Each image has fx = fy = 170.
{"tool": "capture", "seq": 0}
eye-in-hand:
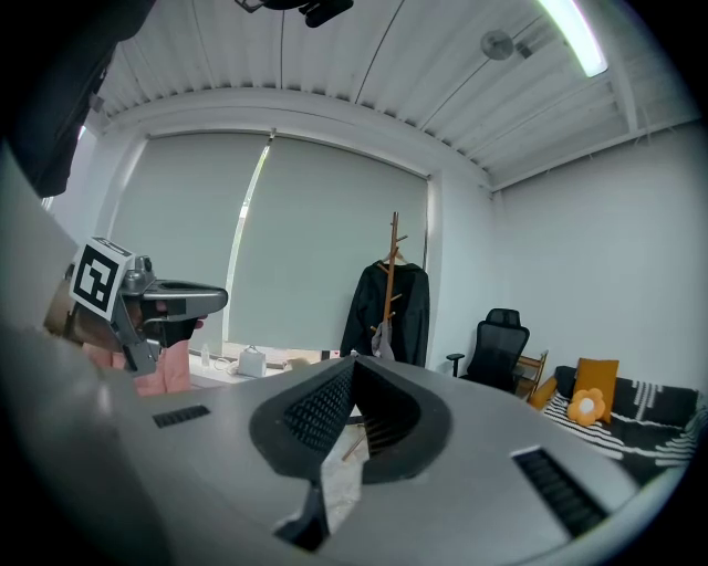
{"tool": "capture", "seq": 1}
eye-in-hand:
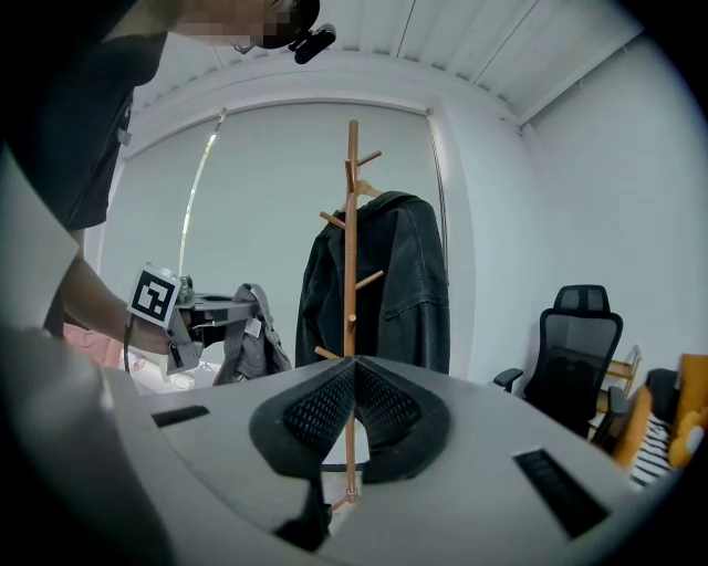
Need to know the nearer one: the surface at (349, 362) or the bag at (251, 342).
It's the surface at (349, 362).
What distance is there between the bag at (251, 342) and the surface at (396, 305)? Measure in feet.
Looks like 0.9 ft.
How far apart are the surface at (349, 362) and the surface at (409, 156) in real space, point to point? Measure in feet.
Roughly 4.5 ft in a straight line.
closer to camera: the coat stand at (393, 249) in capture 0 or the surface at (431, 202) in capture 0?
Should be the coat stand at (393, 249) in capture 0.
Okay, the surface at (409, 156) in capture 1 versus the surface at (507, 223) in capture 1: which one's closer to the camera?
The surface at (507, 223) in capture 1 is closest.
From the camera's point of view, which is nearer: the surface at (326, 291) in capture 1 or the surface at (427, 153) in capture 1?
The surface at (326, 291) in capture 1 is in front.
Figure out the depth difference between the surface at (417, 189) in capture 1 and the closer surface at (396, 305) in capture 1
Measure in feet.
I'd say 2.4 ft.
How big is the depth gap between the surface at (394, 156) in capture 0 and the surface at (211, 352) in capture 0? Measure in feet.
Roughly 1.4 ft farther from the camera.
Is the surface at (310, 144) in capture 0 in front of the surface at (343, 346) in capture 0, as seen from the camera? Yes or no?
no
